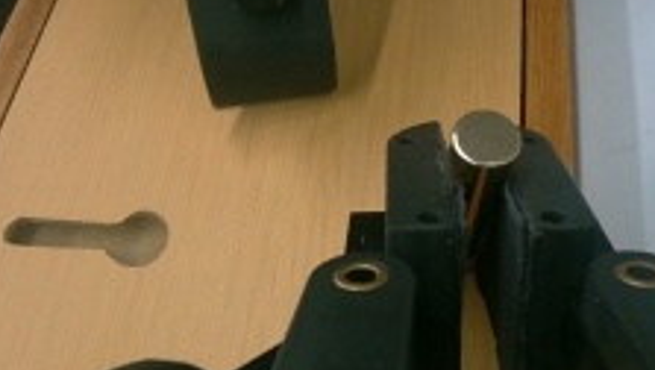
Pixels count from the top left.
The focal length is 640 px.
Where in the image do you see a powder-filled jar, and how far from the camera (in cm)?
No powder-filled jar in view.
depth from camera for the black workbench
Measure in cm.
No black workbench in this image.
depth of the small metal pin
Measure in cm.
Around 8.8 cm.
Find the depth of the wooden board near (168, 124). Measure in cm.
Around 14.0 cm.
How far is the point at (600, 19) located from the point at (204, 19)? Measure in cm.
Around 9.1 cm.
